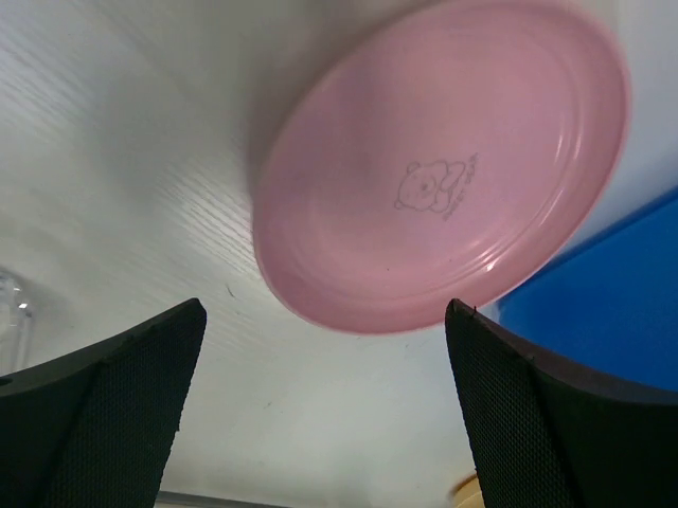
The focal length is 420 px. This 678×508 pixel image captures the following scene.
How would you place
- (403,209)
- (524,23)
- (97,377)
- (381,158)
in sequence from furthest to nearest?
(403,209) → (381,158) → (524,23) → (97,377)

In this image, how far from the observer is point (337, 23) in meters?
0.16

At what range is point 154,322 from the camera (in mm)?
119

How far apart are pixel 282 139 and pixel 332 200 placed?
0.150ft

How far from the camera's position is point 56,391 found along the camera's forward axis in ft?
0.24

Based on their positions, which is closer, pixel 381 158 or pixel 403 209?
pixel 381 158

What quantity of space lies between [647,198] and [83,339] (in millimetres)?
382

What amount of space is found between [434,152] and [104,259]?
17.8cm

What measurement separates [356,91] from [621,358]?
8.85 inches

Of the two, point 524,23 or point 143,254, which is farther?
point 143,254

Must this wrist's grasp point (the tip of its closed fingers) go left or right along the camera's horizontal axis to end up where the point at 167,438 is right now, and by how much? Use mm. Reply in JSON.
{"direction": "left", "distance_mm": 43}

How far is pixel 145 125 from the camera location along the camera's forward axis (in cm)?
17.0

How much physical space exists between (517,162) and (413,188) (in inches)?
2.50

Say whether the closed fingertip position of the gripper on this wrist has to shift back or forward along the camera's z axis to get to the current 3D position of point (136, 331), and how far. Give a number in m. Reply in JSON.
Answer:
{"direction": "back", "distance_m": 0.039}

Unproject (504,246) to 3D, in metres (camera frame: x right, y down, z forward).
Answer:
(0.109, -0.008, 0.274)

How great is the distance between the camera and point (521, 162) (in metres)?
0.24

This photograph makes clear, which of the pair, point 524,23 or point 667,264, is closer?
point 524,23

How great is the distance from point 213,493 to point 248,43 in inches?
17.97

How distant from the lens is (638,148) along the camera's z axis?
0.26 metres

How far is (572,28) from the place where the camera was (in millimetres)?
175

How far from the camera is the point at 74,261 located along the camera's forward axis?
0.20 m

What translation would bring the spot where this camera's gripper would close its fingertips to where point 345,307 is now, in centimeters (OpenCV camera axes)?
(1.0, 1.4, 11.3)

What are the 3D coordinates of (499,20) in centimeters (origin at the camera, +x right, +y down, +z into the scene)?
(6.8, -10.1, 17.5)

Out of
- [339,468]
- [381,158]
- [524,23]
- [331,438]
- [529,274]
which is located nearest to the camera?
[524,23]

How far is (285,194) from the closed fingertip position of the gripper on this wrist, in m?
0.08

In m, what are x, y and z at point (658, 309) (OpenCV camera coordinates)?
(0.195, 0.032, 0.251)

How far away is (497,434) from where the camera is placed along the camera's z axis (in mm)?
98
